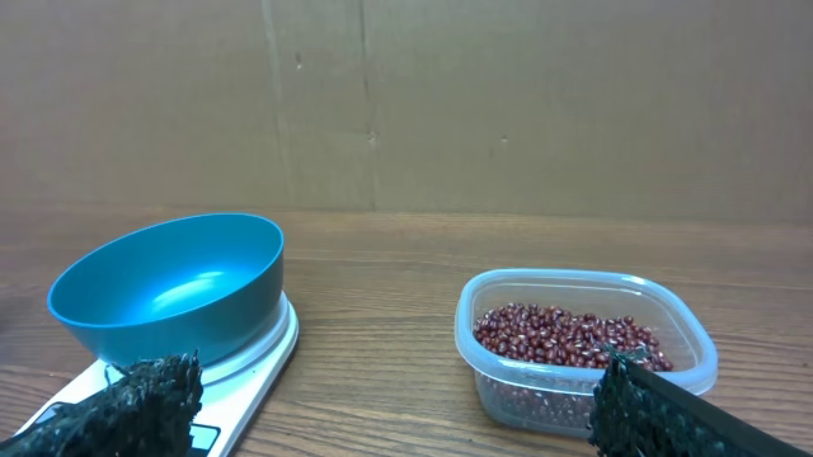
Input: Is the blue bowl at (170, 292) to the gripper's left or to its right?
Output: Left, judging by the image.
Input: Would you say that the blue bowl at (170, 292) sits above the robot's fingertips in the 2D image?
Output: Yes.
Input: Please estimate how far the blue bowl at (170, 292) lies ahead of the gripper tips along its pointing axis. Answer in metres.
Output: Estimated 0.250 m.
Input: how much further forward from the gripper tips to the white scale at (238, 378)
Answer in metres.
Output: It's 0.165 m.
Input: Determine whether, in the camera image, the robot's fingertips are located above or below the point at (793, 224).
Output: In the camera image, the robot's fingertips are below the point at (793, 224).
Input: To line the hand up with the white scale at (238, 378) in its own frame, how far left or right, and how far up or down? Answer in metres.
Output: Go 0.128 m to the left and 0.166 m down.
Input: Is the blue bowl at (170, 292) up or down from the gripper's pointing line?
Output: In gripper coordinates, pointing straight at the blue bowl at (170, 292) requires the gripper to move down.
